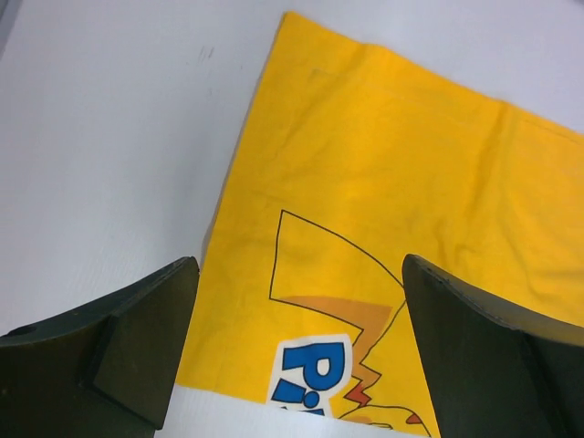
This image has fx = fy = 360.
Point (137, 93) lies at roughly 0.335m from the camera.
Point (421, 71) lies at roughly 0.398m from the camera.
Point (198, 391) lies at roughly 0.338m from the camera.
